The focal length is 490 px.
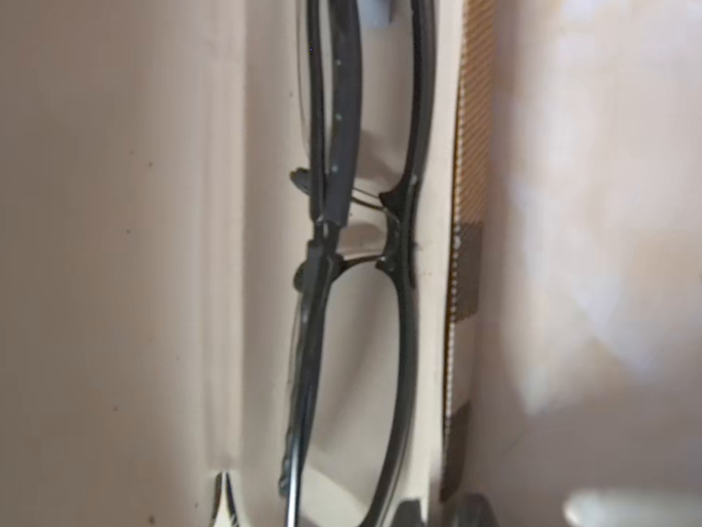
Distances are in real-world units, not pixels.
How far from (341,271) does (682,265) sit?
6.6 cm

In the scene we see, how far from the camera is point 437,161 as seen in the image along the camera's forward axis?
0.300ft

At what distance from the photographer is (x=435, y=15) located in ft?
0.302

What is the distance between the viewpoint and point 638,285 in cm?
7.6

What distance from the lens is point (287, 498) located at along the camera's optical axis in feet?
0.375

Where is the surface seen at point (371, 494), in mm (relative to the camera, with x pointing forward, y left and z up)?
(112, -6, -49)

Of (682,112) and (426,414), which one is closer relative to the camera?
(682,112)

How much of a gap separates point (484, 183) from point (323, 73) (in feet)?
0.144

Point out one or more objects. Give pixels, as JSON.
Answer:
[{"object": "glasses", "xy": [340, 247]}]

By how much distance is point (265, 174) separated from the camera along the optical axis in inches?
5.27

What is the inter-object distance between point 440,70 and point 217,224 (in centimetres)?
8.2

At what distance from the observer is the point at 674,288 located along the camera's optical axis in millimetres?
72

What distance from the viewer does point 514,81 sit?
0.090 m

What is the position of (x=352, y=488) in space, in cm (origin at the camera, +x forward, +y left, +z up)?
(11.6, -0.1, -4.9)

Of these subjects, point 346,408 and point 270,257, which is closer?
point 346,408

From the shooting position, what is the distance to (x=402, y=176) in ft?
0.321

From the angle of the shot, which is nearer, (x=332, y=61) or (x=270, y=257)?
(x=332, y=61)

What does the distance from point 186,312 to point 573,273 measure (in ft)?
0.326
